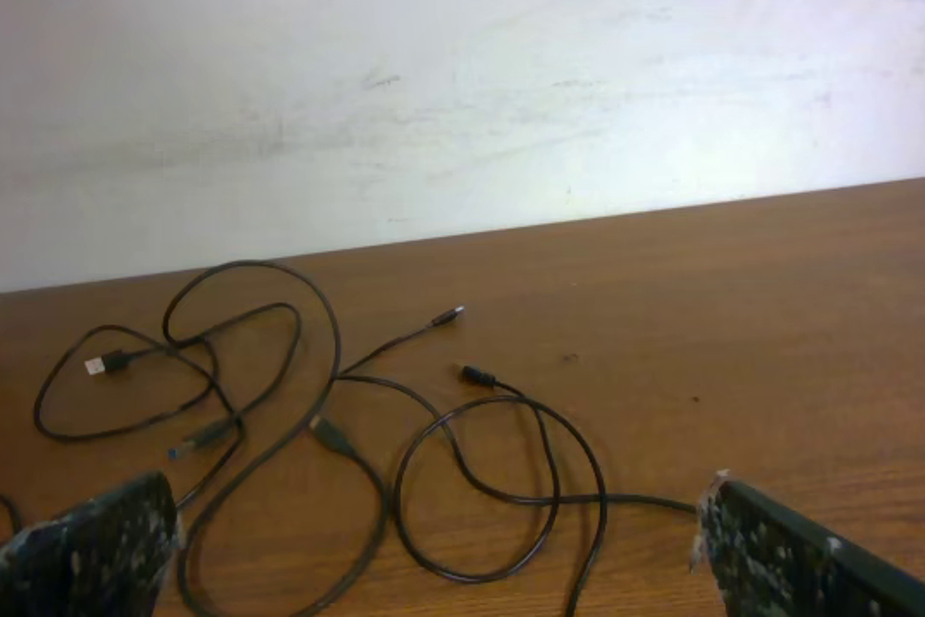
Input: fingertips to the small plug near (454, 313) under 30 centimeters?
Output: nope
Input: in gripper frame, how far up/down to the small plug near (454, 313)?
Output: down 13.9 centimeters
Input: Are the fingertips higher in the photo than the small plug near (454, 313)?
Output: nope
